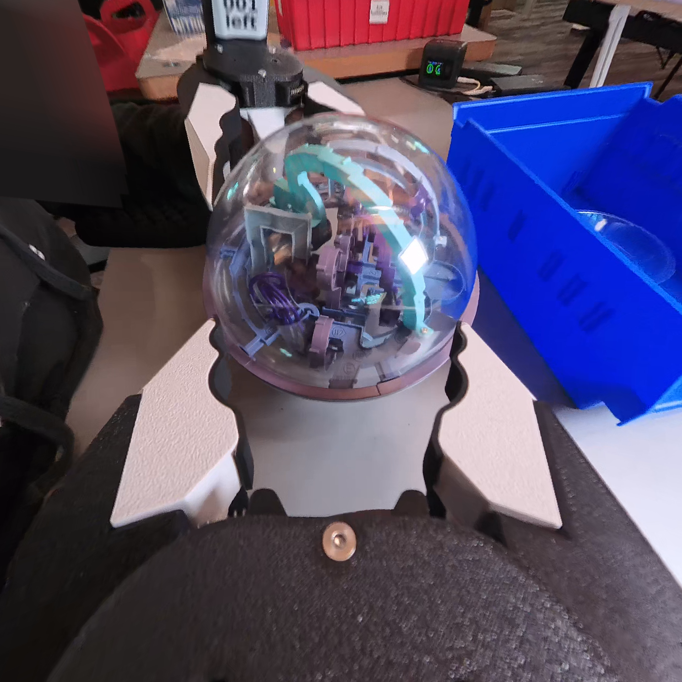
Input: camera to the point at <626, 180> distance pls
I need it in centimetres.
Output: The depth is 31.4 centimetres.
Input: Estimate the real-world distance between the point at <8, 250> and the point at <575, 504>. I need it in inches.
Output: About 13.5 inches.
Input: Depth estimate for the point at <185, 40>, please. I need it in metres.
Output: 0.678 metres or so.
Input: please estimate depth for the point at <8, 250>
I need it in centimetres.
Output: Around 20.9 centimetres.
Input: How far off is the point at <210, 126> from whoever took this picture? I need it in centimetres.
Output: Approximately 17.3 centimetres.
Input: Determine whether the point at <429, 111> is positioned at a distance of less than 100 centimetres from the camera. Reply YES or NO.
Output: YES
